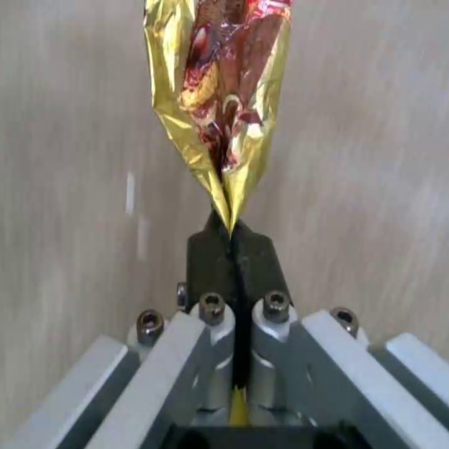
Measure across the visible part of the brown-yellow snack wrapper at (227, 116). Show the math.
Physical span ~ 5.1 cm
Edges: (159, 116), (276, 116)
Span in pixels = 276 - 159 = 117 px
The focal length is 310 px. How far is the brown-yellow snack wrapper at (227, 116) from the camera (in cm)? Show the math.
Depth = focal length * physical span / span in pixels = 310 * 5.1 / 117 = 13.5 cm
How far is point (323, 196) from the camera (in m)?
0.239
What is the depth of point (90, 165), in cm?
24.1
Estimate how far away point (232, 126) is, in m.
0.130
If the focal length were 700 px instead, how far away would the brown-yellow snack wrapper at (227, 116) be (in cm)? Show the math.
Depth = focal length * physical span / span in pixels = 700 * 5.1 / 117 = 30.5 cm
